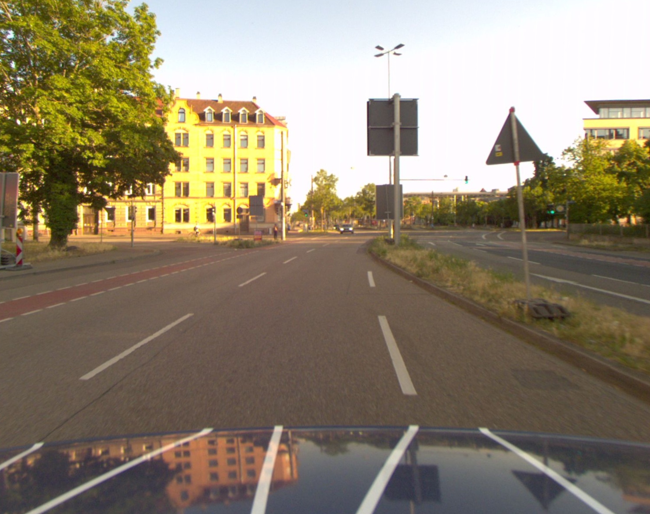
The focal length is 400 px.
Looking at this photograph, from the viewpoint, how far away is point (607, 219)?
3737 centimetres

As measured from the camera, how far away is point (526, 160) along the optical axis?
19.4ft

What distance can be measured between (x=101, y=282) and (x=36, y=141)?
1000 centimetres

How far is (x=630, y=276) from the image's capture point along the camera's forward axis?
42.4 ft

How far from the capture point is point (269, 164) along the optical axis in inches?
2129

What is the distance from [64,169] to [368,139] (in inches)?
617

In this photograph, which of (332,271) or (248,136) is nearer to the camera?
(332,271)

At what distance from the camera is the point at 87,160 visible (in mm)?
19388

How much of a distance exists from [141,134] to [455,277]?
16631 millimetres

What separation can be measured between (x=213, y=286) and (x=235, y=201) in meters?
45.2

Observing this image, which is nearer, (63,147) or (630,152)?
(63,147)

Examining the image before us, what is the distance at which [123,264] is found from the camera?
58.6ft

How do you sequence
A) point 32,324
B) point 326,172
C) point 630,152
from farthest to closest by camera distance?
point 326,172
point 630,152
point 32,324

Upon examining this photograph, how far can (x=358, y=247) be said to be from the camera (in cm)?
2552

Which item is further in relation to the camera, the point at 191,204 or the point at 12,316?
the point at 191,204

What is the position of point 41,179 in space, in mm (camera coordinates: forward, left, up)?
(21201, 16673, 4513)

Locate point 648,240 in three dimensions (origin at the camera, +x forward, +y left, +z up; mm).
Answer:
(27831, -19917, 1199)

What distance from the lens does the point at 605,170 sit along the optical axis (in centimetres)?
4423

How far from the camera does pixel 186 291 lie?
1001 centimetres

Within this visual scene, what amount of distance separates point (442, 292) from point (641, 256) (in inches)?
717

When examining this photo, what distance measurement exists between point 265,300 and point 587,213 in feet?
125

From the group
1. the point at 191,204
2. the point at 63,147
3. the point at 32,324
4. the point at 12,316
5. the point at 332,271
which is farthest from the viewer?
the point at 191,204

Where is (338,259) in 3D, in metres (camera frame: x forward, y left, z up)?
(18.04, -0.40, -0.04)
